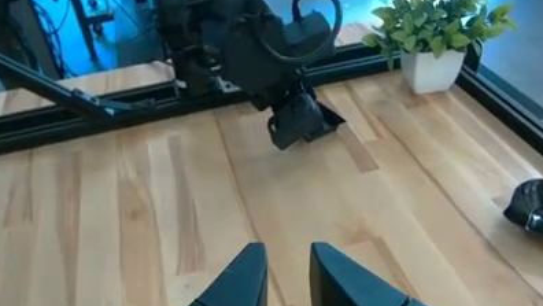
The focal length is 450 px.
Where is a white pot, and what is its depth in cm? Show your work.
Pixel: (429, 72)
Endpoints: (404, 73), (458, 71)
Size in pixels = √((458 - 404)² + (73 - 71)²) = 54 px
Actual size ≈ 7.1 cm
Distance from the camera = focal length × actual size / size in pixels = 450 × 7.1 / 54 = 59.2 cm
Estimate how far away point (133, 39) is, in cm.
252.5
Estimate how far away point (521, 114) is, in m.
0.552
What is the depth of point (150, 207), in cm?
51.3
